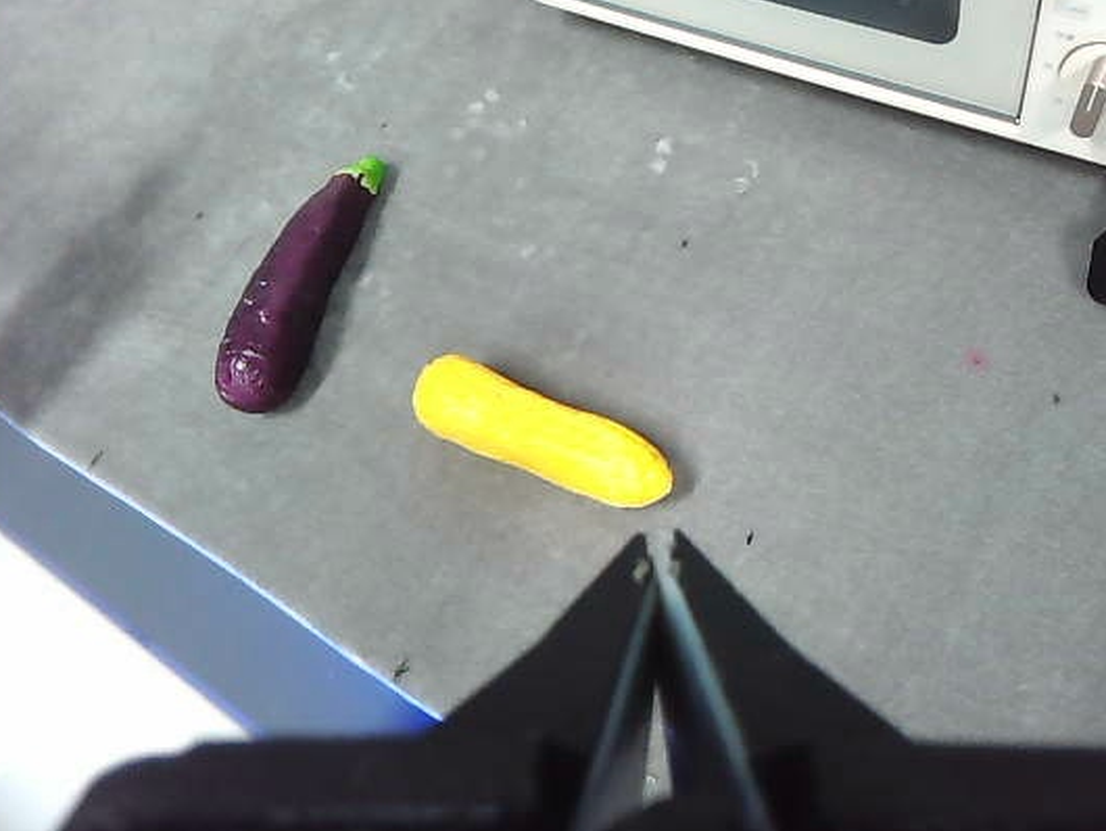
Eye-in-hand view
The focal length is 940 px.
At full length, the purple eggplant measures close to 6 in.
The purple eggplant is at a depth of 18 in.
